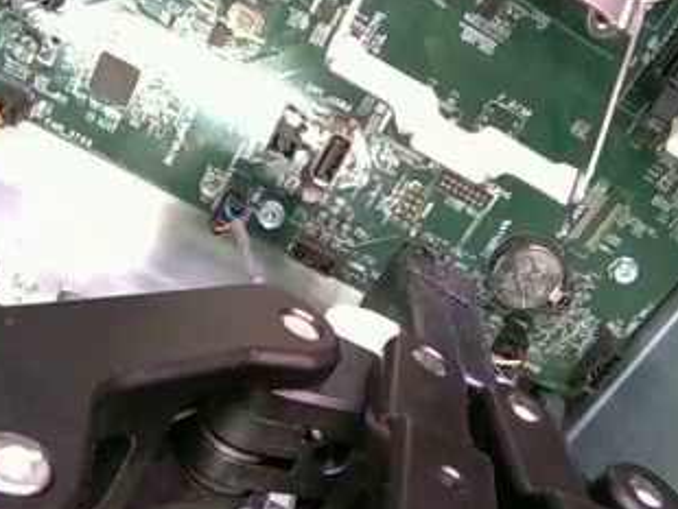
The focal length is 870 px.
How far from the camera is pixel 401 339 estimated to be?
128mm

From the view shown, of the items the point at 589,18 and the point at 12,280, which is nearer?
the point at 589,18

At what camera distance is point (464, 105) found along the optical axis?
228 millimetres

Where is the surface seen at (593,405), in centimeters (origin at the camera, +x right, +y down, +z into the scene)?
(7.7, 4.6, 25.7)

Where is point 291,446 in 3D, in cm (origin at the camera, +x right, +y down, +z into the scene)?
(-0.6, 2.5, 11.2)

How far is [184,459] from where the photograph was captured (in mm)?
110

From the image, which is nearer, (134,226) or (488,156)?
(488,156)

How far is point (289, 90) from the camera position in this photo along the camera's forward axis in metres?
0.229

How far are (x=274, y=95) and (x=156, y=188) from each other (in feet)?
0.141

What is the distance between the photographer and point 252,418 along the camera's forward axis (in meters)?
0.109

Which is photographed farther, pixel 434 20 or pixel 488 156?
pixel 434 20

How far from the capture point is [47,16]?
22.4cm

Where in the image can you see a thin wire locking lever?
(620, 79)

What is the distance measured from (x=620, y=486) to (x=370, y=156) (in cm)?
13.3

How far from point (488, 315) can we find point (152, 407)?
0.560 ft

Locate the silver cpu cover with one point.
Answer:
(410, 79)

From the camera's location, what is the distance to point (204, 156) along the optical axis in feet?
0.779

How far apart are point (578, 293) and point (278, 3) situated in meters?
0.115

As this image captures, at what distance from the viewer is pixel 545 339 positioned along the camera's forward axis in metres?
0.257
